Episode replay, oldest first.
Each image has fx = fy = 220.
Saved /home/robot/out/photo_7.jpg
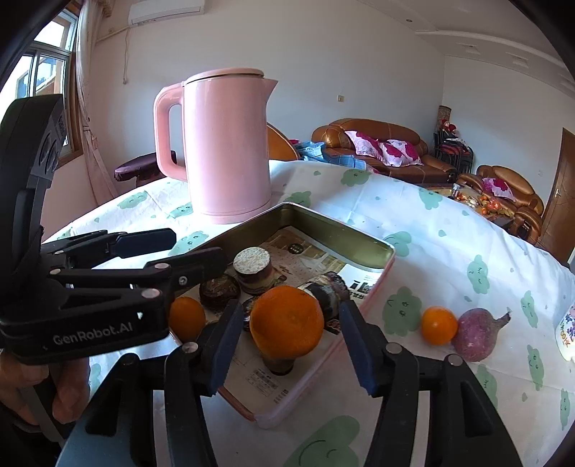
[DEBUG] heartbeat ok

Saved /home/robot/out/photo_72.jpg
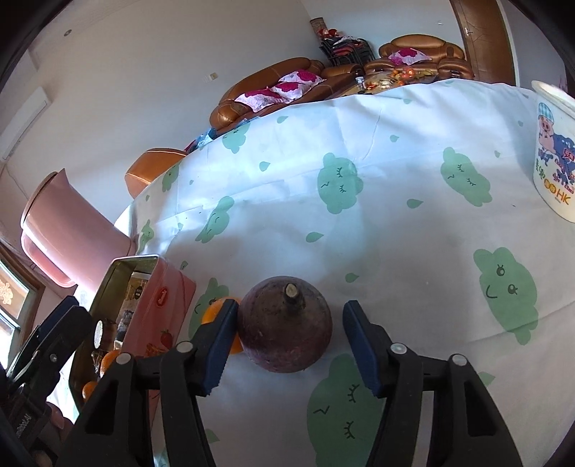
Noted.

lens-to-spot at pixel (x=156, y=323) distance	15 cm
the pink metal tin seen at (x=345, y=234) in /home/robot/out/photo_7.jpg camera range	24 cm
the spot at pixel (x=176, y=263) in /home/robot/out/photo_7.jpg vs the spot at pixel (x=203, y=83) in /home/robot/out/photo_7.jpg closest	The spot at pixel (x=176, y=263) in /home/robot/out/photo_7.jpg
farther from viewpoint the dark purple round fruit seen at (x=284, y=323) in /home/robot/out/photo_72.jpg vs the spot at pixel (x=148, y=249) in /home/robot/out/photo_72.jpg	The spot at pixel (x=148, y=249) in /home/robot/out/photo_72.jpg
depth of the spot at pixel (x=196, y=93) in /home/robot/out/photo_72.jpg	193 cm
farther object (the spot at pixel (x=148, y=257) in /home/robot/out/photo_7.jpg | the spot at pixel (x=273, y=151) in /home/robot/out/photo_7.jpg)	The spot at pixel (x=273, y=151) in /home/robot/out/photo_7.jpg
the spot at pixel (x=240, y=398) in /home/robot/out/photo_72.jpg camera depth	11 cm
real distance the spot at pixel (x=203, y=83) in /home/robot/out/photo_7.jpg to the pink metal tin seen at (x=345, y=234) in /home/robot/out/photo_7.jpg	27 cm
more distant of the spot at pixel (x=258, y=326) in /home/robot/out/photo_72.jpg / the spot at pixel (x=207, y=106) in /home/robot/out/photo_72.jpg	The spot at pixel (x=207, y=106) in /home/robot/out/photo_72.jpg
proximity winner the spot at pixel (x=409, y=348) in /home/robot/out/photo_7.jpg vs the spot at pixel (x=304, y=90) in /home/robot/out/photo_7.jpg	The spot at pixel (x=409, y=348) in /home/robot/out/photo_7.jpg
